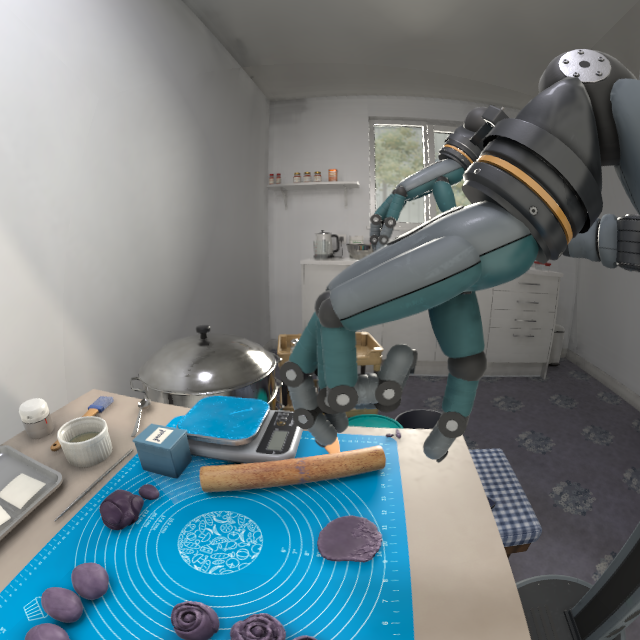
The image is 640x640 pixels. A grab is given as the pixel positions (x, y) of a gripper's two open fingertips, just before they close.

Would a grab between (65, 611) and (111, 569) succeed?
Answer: No

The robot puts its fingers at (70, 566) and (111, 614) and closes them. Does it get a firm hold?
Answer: Yes

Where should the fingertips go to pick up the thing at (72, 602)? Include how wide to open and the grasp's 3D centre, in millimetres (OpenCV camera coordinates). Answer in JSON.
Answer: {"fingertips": [[67, 582], [97, 614]], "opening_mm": 55, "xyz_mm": [-228, 266, 170]}

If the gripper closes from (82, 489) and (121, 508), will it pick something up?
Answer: No

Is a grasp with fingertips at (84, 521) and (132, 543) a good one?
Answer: No

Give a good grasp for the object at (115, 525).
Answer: [[107, 537], [133, 492]]

